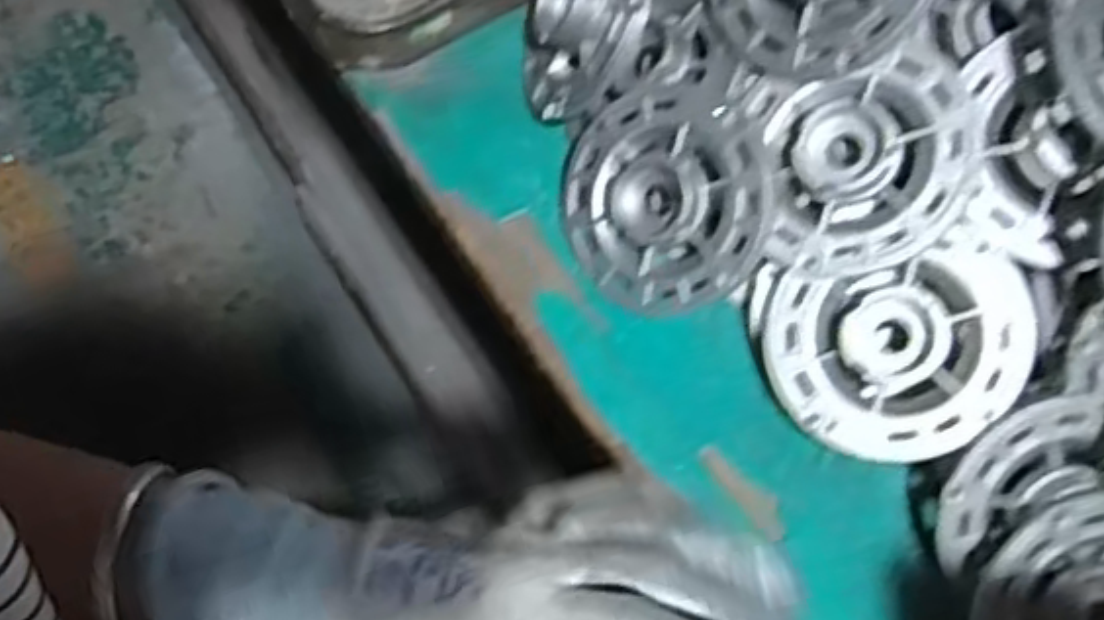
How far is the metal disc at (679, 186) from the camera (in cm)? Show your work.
Edge pixels: (668, 85), (666, 315)
Actual size ≈ 11.2 cm
Size in pixels = √((668 − 666)² + (315 − 85)²) = 230 px
Focal length ≈ 1150 px
Depth = focal length × actual size / size in pixels = 1150 × 11.2 / 230 = 56.0 cm
